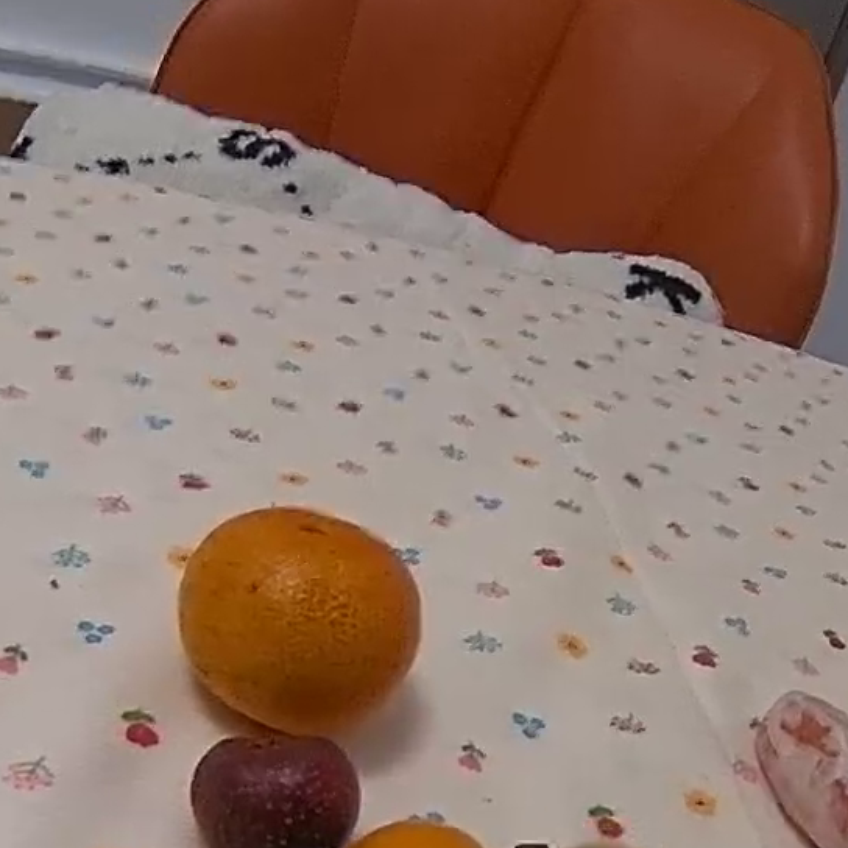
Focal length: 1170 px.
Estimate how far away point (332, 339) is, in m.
0.368
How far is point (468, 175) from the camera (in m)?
0.801
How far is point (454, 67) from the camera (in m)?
0.772
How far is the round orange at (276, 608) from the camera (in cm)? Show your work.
Physical size ≈ 4.2 cm
Opposite edges: (186, 563), (405, 672)
Size in pixels = √((405 − 186)² + (672 − 563)²) = 245 px
Distance from the camera = focal length × physical size ÷ size in pixels = 1170 × 4.2 ÷ 245 = 20.1 cm
